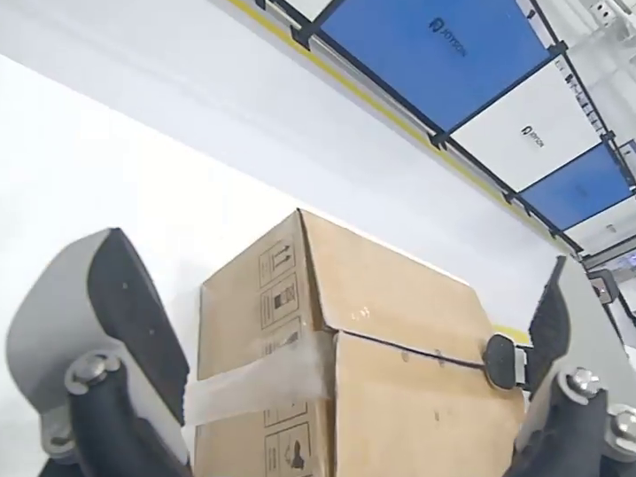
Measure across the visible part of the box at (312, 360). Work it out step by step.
Physical size ~ 29.9 cm
Edges: (199, 355), (483, 370)
Apparent size = sqrt((483 - 199)**2 + (370 - 355)**2) = 284 px
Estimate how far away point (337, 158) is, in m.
2.18
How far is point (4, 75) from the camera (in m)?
0.40
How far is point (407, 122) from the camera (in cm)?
312.9
